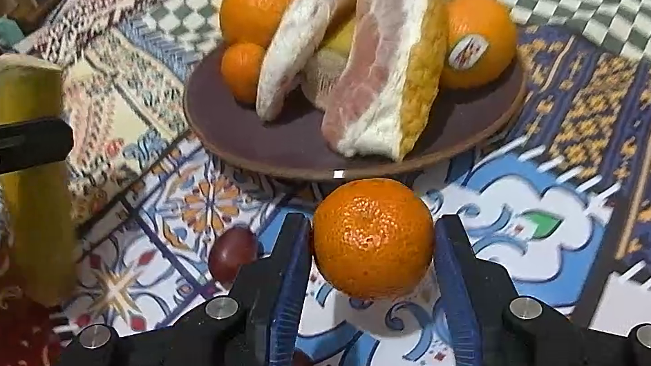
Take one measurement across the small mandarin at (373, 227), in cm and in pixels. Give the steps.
Physical size ~ 3.4 cm
Opposite edges: (373, 178), (373, 300)
Size in pixels = 300 - 178 = 122 px
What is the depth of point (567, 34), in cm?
25.5
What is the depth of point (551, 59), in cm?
24.1
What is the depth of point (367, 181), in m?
0.123
